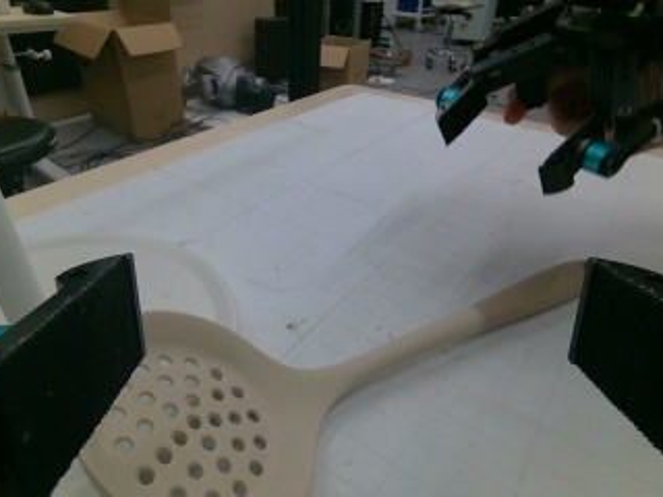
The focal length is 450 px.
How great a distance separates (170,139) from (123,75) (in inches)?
14.08

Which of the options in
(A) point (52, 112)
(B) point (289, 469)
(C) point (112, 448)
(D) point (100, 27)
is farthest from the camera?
(A) point (52, 112)

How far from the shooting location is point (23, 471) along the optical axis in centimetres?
5.4

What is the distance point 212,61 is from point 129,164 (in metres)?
2.247

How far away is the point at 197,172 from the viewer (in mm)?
434

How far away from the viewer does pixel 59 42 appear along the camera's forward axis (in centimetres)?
198.4

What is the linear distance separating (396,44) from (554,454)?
3916 millimetres

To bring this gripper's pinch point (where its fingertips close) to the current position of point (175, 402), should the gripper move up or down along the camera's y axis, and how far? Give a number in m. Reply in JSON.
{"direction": "down", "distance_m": 0.056}

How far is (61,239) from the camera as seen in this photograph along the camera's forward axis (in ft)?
1.005

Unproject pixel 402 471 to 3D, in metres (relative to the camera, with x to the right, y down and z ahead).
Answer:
(0.031, 0.097, 0.196)

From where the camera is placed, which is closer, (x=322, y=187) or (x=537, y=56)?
(x=537, y=56)

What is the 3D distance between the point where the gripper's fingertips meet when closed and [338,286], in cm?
18.8

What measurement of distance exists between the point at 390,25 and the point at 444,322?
3.725m

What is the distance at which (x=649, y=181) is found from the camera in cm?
48.6

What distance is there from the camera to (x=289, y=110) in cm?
63.4

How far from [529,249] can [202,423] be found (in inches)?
10.97

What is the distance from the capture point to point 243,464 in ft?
0.586

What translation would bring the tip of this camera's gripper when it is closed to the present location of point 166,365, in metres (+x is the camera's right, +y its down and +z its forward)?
(-0.076, 0.044, 0.078)

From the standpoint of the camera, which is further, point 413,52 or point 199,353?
point 413,52

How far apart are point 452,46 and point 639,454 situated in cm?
410.2

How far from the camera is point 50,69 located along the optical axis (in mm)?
2204

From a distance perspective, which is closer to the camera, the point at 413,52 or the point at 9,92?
the point at 9,92

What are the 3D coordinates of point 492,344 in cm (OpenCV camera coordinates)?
(9.3, 5.6, 26.5)

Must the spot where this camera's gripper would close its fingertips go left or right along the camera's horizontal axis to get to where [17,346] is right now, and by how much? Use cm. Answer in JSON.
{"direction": "left", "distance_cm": 4.4}

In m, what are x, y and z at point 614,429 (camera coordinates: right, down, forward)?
(0.137, 0.088, 0.222)

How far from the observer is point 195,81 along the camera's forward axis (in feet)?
7.978

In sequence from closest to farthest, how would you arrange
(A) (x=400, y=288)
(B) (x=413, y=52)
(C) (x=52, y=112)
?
(A) (x=400, y=288)
(C) (x=52, y=112)
(B) (x=413, y=52)
